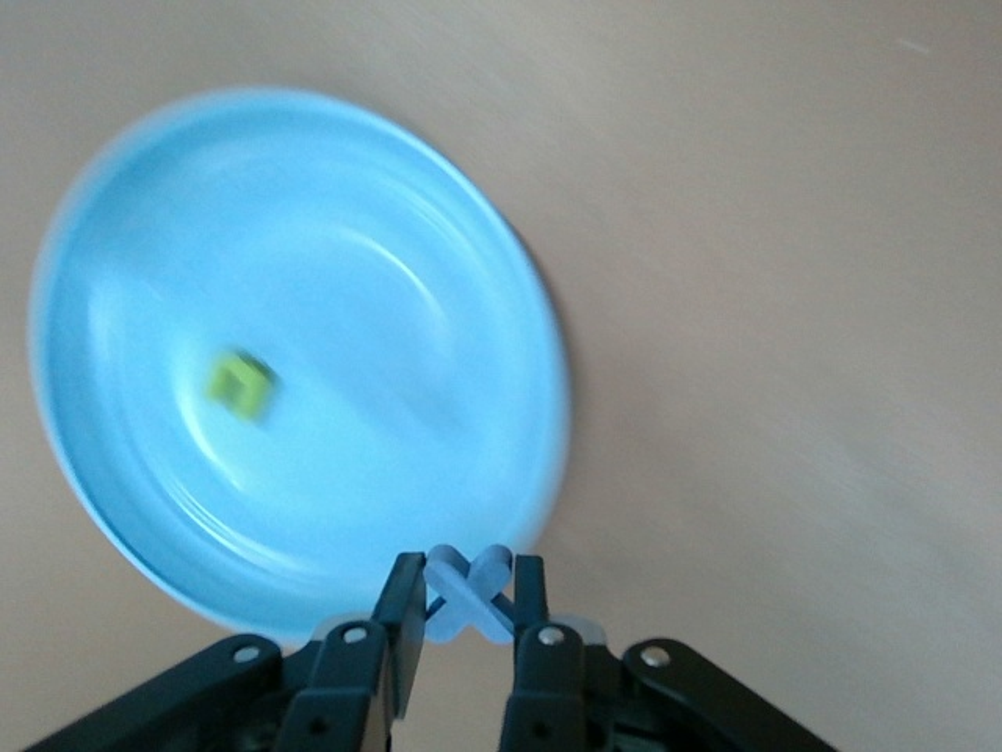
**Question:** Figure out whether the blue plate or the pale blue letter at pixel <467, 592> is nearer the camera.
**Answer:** The pale blue letter.

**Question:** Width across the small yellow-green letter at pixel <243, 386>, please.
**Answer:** ~26 mm.

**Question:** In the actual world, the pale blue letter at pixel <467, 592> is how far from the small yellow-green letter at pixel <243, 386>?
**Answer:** ~136 mm.

